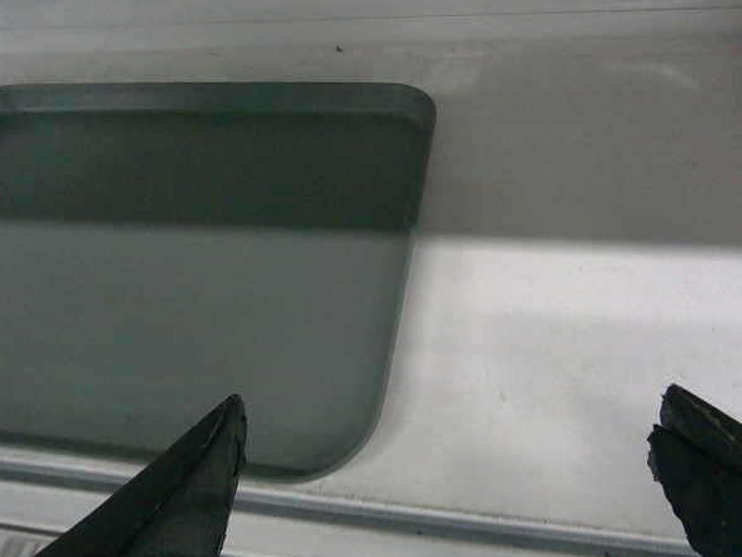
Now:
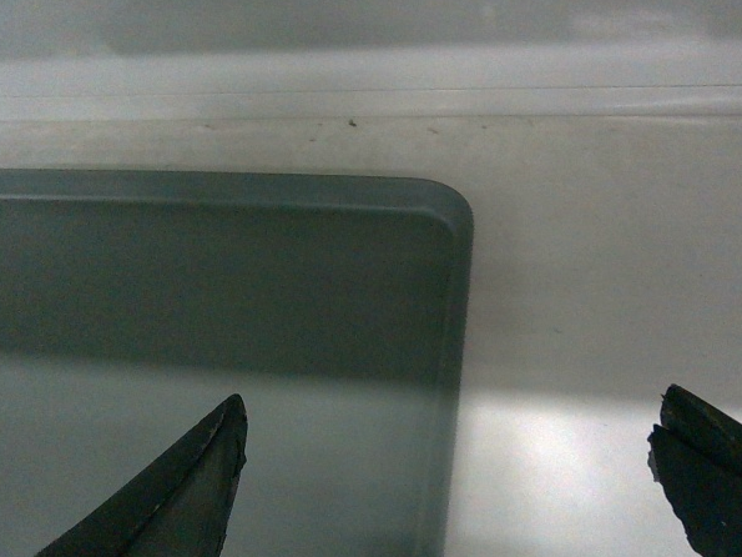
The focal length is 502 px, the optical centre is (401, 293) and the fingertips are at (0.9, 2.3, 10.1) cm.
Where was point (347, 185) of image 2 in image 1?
[331, 91]
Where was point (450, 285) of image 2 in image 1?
[414, 164]
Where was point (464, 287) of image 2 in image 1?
[425, 164]
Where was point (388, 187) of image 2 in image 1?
[366, 92]
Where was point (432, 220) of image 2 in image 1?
[402, 118]
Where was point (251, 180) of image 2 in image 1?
[246, 88]
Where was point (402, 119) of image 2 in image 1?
[382, 45]
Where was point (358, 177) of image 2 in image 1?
[341, 84]
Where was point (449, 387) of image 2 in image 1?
[408, 233]
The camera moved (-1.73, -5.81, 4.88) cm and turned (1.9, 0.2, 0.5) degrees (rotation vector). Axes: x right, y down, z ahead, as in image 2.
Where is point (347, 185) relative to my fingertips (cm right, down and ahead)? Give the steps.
In image 1: (331, 91)
Lens distortion: small
With the camera's turn undone = (331, 91) rotated by (-1.9, -0.2, -0.5) degrees = (328, 111)
Disparity in y = 111 − 185 = -74 px
Pixels from centre = 111 − 293 = -182 px
Depth = (focal length × move down − pixels from centre × move ahead) ÷ disparity = (502 × (-5.81) − (-182) × 4.88) ÷ (-74) = (-2916.62 − (-888.16)) ÷ (-74) = -2028.46 ÷ (-74) = 27.4 cm
Right of the camera = (x − centre x) × depth ÷ focal length = (347 − 401) × 27.4 ÷ 502 = -2.9 cm
Down from the camera = (y − centre y) × depth ÷ focal length = (185 − 293) × 27.4 ÷ 502 = -5.9 cm
Offset = (right, down, depth) − fingertips = (-2.9, -5.9, 27.4) − (0.9, 2.3, 10.1) = (-3.8, -8.2, 17.3) cm
If I closed now, would that point be between the fingertips? no
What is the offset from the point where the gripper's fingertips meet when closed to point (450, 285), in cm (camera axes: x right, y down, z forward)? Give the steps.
In image 1: (414, 164)
Lens distortion: small
With the camera's turn undone = (414, 164) rotated by (-1.9, -0.2, -0.5) degrees = (411, 182)
Disparity in y = 182 − 285 = -103 px
Pixels from centre = 182 − 293 = -111 px
Depth = (focal length × move down − pixels from centre × move ahead) ÷ disparity = (502 × (-5.81) − (-111) × 4.88) ÷ (-103) = (-2916.62 − (-541.68)) ÷ (-103) = -2374.94 ÷ (-103) = 23.1 cm
Right of the camera = (x − centre x) × depth ÷ focal length = (450 − 401) × 23.1 ÷ 502 = 2.3 cm
Down from the camera = (y − centre y) × depth ÷ focal length = (285 − 293) × 23.1 ÷ 502 = -0.4 cm
Offset = (right, down, depth) − fingertips = (2.3, -0.4, 23.1) − (0.9, 2.3, 10.1) = (1.4, -2.7, 13.0) cm
If I closed now, would that point be between the fingertips? no
